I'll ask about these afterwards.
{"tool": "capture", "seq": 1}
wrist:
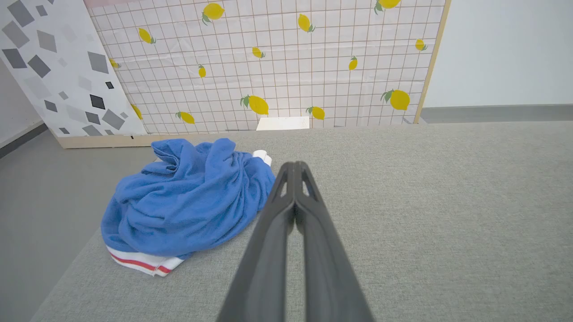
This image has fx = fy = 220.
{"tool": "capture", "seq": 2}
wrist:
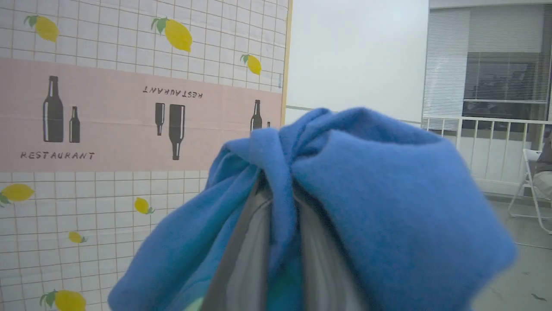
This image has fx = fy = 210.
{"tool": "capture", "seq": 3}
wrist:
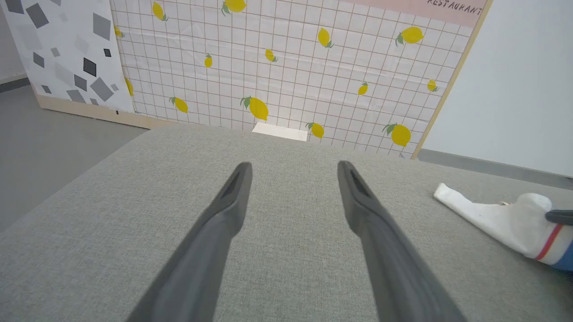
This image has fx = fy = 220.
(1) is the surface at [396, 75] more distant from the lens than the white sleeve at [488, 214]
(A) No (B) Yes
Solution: B
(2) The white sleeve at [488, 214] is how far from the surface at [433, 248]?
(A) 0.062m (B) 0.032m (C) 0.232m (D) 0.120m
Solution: D
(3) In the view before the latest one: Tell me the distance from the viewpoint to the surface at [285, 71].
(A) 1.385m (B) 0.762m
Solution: B
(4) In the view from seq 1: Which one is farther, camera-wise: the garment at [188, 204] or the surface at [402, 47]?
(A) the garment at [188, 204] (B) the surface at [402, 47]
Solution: B
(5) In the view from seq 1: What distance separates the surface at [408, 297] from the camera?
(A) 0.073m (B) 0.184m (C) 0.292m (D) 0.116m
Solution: B
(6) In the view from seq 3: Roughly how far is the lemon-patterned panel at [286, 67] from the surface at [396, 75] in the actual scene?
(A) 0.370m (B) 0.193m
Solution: A
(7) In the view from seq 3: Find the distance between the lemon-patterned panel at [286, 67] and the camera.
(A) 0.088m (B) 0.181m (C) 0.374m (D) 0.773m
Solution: D
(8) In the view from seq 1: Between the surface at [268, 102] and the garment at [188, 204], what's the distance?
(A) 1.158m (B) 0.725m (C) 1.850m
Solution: B
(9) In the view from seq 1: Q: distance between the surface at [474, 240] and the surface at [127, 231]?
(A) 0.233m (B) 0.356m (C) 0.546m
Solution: B
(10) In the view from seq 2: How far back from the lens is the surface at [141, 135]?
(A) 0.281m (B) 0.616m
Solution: B
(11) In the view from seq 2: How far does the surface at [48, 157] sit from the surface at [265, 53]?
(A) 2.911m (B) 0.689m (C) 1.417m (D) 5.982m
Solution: B
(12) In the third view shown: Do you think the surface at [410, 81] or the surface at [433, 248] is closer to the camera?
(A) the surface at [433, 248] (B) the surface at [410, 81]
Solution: A
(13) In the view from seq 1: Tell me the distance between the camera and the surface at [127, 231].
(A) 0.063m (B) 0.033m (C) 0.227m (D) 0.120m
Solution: C
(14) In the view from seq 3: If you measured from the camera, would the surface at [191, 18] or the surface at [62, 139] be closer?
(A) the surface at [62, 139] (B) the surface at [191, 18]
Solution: B
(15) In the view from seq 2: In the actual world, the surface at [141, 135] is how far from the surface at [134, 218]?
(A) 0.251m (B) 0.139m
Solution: A
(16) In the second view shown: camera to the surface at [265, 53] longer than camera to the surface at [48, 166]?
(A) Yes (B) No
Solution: A
